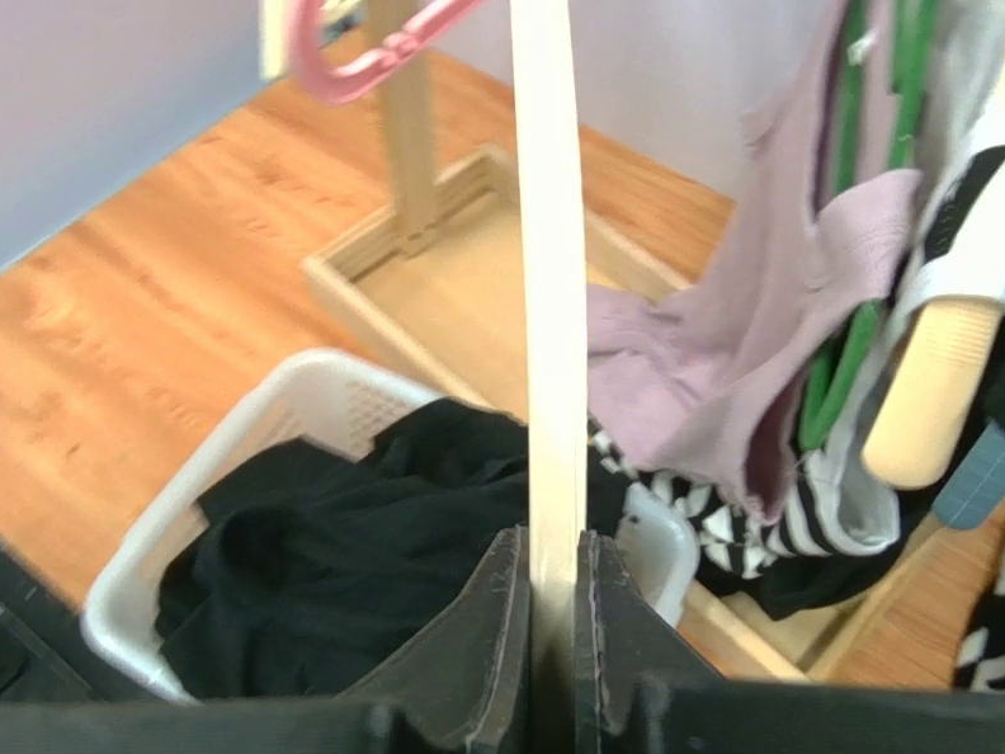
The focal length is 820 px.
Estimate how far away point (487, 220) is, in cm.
83.8
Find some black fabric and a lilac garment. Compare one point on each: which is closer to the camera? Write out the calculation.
Black fabric: pixel (338, 550), depth ≈ 47.0 cm
Lilac garment: pixel (698, 357), depth ≈ 70.5 cm
Comparison: 47.0 < 70.5
Closer to the camera: black fabric
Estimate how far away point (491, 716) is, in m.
0.070
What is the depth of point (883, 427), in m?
0.269
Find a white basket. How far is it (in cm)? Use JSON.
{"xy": [326, 397], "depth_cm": 64.4}
